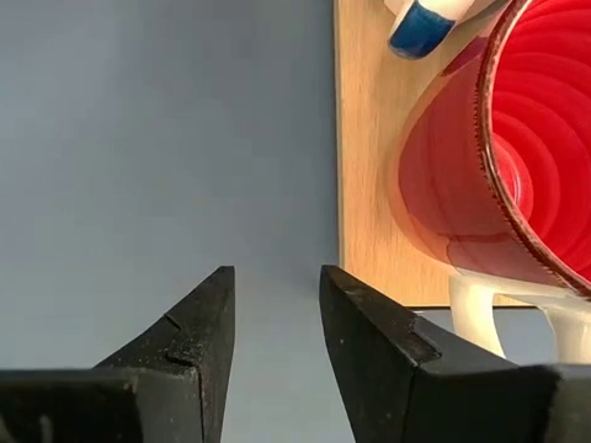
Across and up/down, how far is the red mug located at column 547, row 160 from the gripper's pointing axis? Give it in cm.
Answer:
It's 10.1 cm to the right and 2.6 cm up in the gripper's frame.
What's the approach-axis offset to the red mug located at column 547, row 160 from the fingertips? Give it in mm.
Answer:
About 50 mm along the axis.
